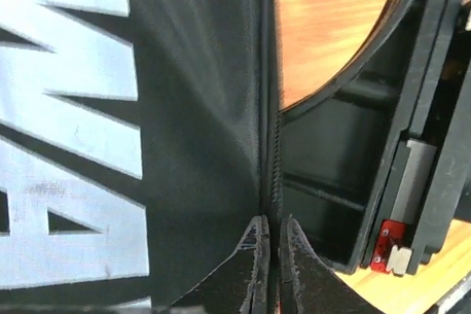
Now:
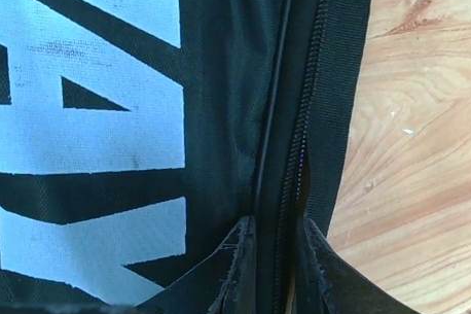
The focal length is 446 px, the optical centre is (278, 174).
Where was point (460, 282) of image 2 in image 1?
hidden
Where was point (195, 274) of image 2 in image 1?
on the gripper
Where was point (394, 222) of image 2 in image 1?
hidden
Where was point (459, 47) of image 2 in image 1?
hidden
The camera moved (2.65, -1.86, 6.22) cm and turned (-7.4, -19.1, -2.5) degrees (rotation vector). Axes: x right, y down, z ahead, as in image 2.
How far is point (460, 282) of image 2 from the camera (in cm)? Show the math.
In image 1: hidden, so can't triangulate
Depth ≈ 19.9 cm
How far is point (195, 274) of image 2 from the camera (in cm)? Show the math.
In image 1: it moves with the camera, so can't triangulate
Depth ≈ 9.6 cm
